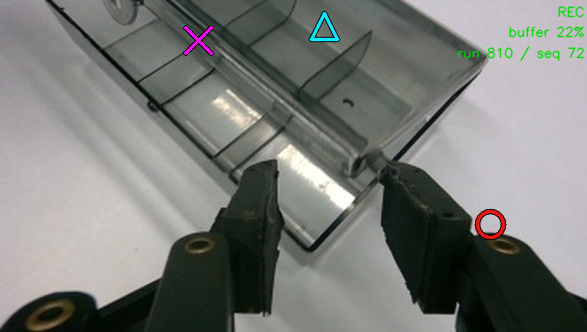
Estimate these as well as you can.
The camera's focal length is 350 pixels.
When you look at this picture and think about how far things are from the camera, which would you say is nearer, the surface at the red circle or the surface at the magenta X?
The surface at the red circle.

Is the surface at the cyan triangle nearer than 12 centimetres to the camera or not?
No.

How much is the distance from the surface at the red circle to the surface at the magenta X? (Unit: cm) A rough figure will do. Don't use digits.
Twenty centimetres.

